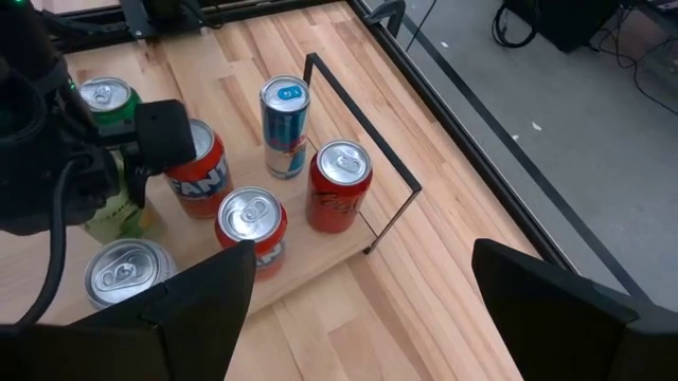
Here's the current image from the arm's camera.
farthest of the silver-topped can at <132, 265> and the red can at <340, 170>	the red can
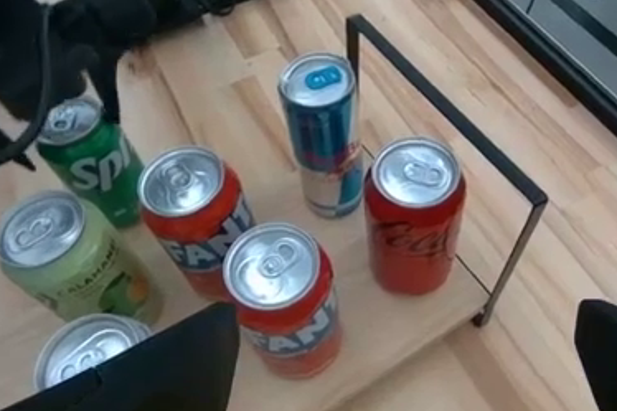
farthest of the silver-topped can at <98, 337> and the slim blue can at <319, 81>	the slim blue can
